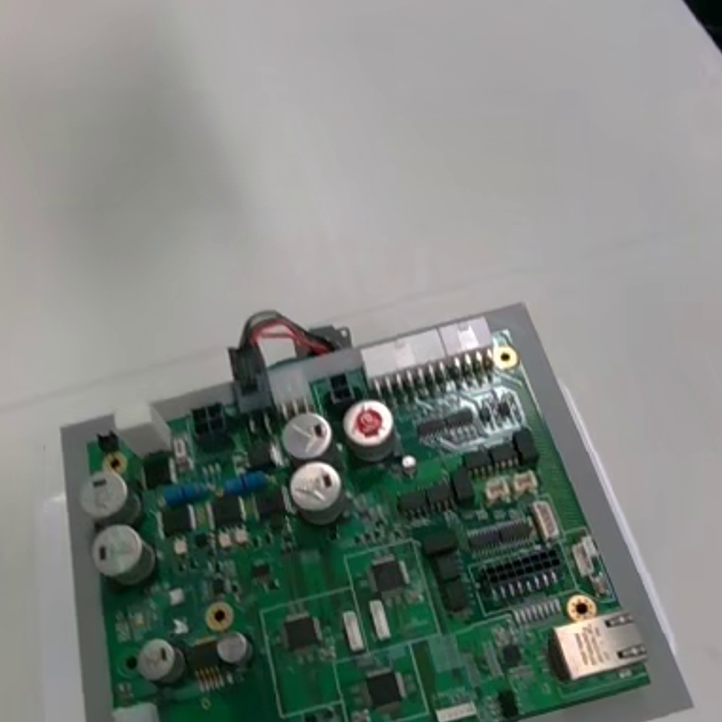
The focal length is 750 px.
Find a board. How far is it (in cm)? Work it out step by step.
Pixel: (488, 630)
Opposite edges: (106, 632), (580, 509)
Size in pixels = √((580 - 106)² + (632 - 509)²) = 490 px
Actual size ≈ 16.9 cm
Distance = focal length × actual size / size in pixels = 750 × 16.9 / 490 = 25.9 cm
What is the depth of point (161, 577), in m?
0.263
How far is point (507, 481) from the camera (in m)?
0.262
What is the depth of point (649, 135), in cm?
51.4
